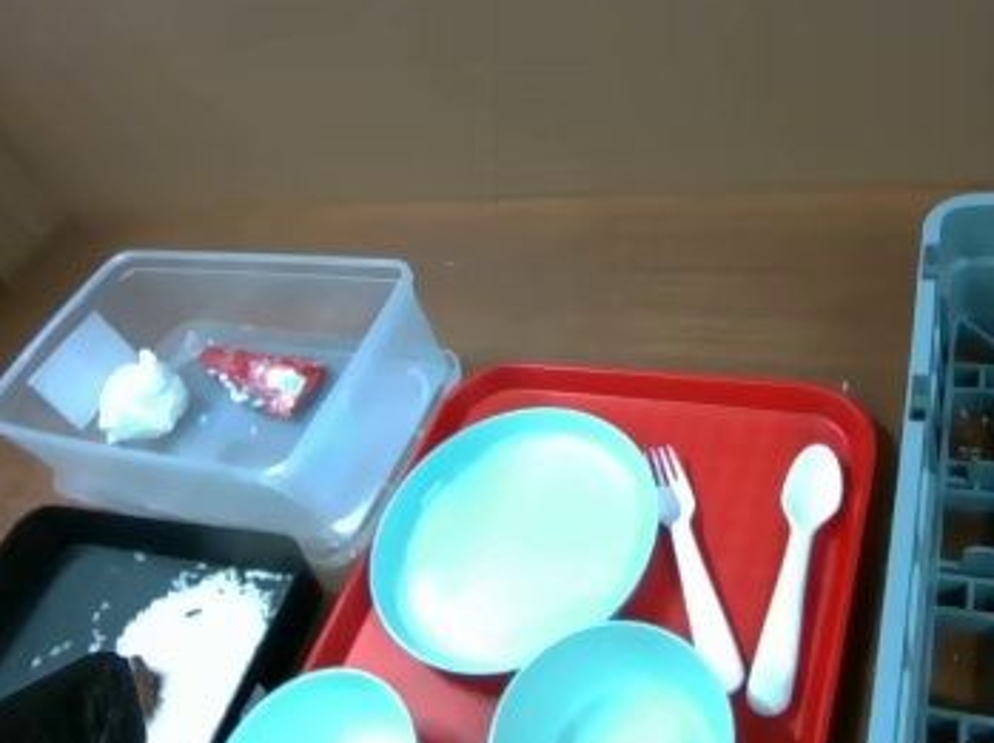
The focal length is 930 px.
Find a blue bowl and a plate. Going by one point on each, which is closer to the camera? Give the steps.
Blue bowl: pixel (610, 735), depth ~ 47.7 cm
Plate: pixel (516, 533), depth ~ 58.1 cm
Comparison: 47.7 < 58.1
Answer: blue bowl
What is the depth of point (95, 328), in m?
0.746
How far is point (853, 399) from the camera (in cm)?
55.6
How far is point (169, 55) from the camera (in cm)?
81.8
